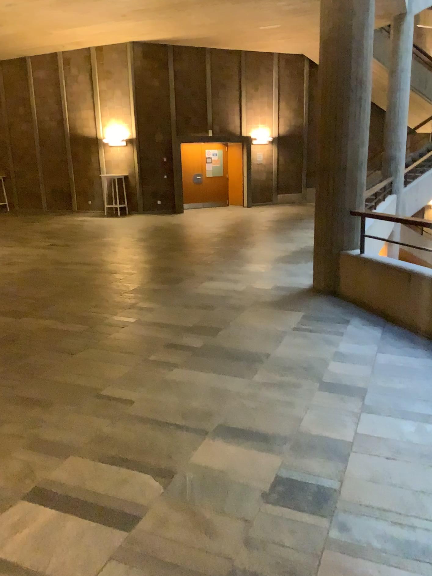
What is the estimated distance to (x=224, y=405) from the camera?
3.09m

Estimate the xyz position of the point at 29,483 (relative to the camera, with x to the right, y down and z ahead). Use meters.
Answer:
(-0.90, 0.94, 2.37)

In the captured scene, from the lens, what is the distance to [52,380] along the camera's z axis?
3477mm

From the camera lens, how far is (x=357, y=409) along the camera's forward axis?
298cm

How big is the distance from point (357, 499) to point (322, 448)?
40 cm

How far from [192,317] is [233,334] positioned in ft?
1.95

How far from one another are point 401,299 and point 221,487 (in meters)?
2.80

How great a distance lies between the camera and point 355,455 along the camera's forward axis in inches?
99.4

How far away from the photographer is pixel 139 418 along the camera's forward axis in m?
2.94

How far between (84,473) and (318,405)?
1444mm

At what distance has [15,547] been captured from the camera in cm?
196

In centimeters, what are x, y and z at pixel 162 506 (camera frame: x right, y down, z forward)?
(-24, 97, 219)

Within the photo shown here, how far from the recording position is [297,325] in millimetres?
4509

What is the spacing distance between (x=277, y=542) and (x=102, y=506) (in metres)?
0.79

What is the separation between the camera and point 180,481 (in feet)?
7.75

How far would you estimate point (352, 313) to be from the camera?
15.8ft

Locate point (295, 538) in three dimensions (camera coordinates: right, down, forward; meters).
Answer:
(0.32, 1.01, 1.99)

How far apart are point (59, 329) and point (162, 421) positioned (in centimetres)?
203
